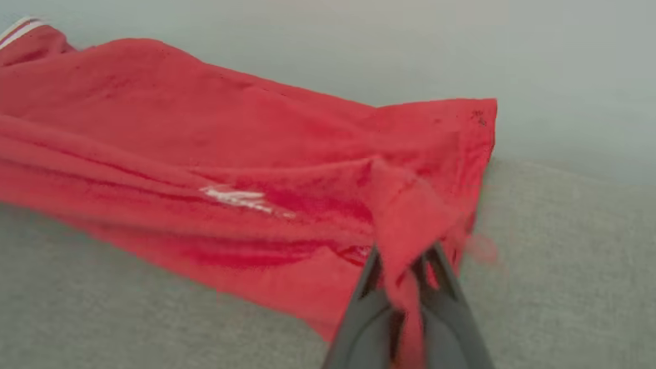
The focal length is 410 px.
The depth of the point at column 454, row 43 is 35.8 centimeters.
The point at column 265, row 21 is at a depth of 42.5 centimeters.
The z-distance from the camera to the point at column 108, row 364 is 18.7 centimeters.
